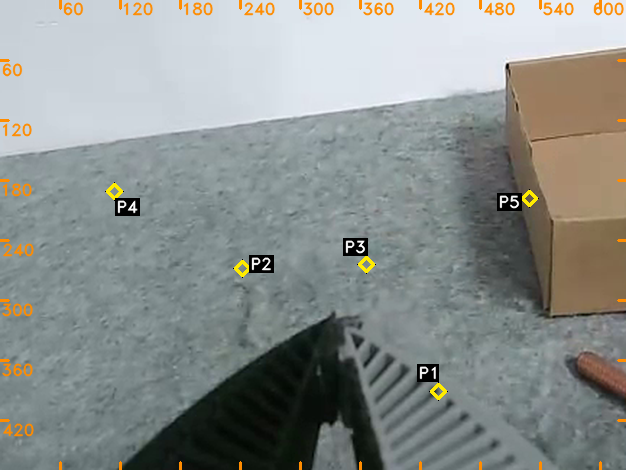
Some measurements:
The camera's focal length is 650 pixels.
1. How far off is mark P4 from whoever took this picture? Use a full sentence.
The depth of mark P4 is 0.443 meters.
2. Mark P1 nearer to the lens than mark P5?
yes
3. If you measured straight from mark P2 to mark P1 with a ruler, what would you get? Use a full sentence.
The Euclidean distance from mark P2 to mark P1 measures 0.247 meters.
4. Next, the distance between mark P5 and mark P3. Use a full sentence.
The vector from mark P5 to mark P3 has a length of 0.087 meters.
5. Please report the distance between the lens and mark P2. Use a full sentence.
The photo places mark P2 at a depth of 0.347 meters.
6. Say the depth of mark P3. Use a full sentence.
From the viewpoint of this photo, mark P3 is 0.329 meters away.
